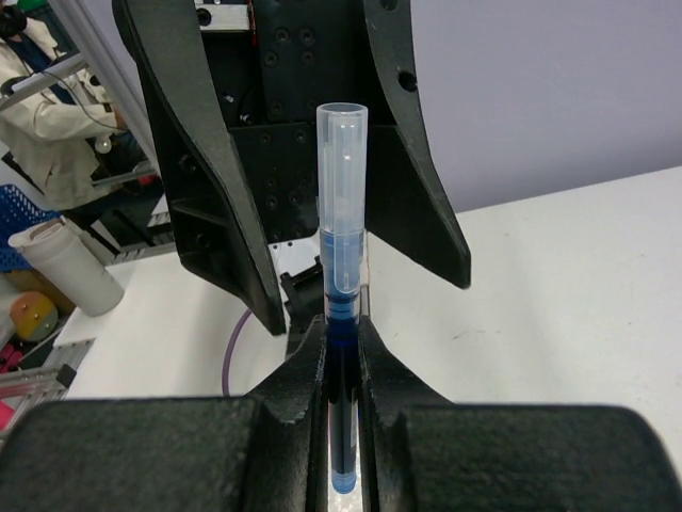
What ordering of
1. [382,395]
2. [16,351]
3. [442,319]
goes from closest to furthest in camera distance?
1. [382,395]
2. [442,319]
3. [16,351]

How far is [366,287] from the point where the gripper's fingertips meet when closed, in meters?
0.523

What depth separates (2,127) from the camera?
3.918 ft

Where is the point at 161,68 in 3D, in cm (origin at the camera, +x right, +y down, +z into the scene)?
(-5.6, -5.8, 12.4)

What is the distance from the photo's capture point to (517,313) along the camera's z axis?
0.562 m

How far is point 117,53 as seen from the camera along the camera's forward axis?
1.972ft

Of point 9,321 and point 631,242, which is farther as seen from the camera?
point 9,321

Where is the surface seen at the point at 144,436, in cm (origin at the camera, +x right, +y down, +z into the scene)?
(-1.6, 1.3, 3.2)

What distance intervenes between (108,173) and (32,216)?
3.657 feet

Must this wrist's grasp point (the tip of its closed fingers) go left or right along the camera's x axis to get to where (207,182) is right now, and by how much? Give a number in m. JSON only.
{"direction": "left", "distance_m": 0.051}

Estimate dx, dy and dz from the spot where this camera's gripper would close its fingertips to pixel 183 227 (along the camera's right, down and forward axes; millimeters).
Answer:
(-62, -31, 10)

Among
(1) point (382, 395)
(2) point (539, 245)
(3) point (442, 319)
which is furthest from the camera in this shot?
(2) point (539, 245)

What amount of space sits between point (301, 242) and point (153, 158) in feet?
1.186

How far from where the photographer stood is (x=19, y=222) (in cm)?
212.0

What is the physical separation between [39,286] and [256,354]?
2.153 m

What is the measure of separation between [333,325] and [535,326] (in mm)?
491

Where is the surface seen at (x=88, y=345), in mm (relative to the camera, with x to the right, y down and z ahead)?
(-470, 149, 749)

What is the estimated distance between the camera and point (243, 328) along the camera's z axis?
2.211 ft

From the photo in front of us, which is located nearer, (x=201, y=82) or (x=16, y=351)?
(x=201, y=82)

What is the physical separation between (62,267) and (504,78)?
79.3 centimetres

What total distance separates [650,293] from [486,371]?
236 millimetres

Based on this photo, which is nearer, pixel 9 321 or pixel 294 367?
pixel 294 367

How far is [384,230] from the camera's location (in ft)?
0.561

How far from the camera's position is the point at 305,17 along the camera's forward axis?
6.26 inches

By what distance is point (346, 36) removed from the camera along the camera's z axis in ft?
0.545

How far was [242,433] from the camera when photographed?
3.2 centimetres

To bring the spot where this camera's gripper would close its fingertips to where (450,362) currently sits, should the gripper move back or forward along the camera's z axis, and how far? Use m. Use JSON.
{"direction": "forward", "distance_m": 0.388}
